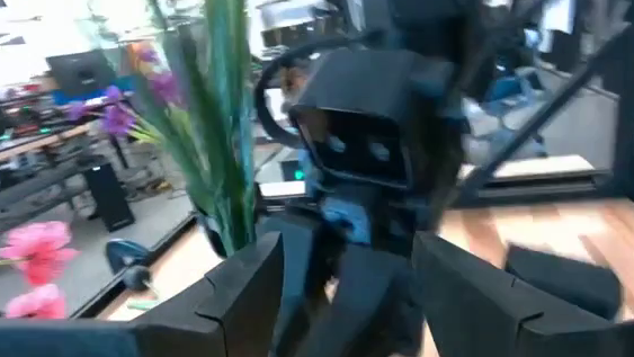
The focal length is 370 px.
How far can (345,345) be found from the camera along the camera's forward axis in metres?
0.114

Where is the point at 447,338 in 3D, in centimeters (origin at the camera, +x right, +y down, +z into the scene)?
(3.0, 3.7, 8.2)

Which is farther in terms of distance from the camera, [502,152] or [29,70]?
[29,70]

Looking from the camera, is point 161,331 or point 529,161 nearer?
point 161,331

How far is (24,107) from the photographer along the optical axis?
11.390ft

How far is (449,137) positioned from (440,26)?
0.056m

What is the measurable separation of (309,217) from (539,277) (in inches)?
3.28

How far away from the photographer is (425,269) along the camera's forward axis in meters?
0.093

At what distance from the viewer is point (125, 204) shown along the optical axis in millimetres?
3202

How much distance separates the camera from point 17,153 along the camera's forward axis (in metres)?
2.985

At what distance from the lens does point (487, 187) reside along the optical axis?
1.889 ft

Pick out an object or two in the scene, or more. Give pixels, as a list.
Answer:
- stem (226, 127)

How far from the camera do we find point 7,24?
141.02 inches

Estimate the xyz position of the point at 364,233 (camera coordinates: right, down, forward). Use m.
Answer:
(0.018, 0.021, 0.140)

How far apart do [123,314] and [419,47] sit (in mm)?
518

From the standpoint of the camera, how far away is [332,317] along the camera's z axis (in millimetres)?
121

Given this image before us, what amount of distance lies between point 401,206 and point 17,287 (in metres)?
3.302

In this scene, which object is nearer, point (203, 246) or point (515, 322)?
point (515, 322)
